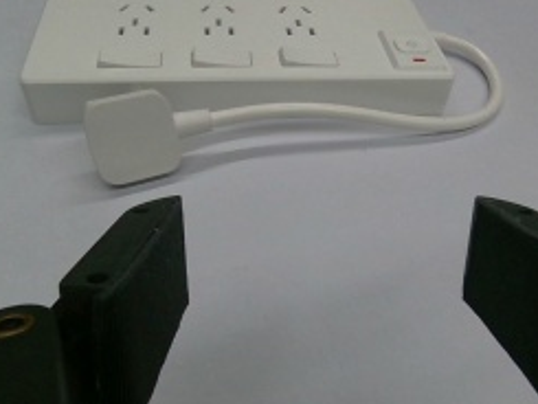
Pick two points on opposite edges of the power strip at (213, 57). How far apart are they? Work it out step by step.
Physical size ~ 20.6 cm
Edge pixels: (29, 57), (442, 57)
Size in the image = 442 - 29 = 413 px
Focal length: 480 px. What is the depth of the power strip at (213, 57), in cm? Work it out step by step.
Depth = focal length * physical size / size in the image = 480 * 20.6 / 413 = 23.9 cm
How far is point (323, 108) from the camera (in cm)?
22.7
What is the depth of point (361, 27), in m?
0.268
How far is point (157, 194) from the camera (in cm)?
21.0
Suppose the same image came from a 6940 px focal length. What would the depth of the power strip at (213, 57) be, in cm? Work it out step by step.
Depth = focal length * physical size / size in the image = 6940 * 20.6 / 413 = 346.2 cm
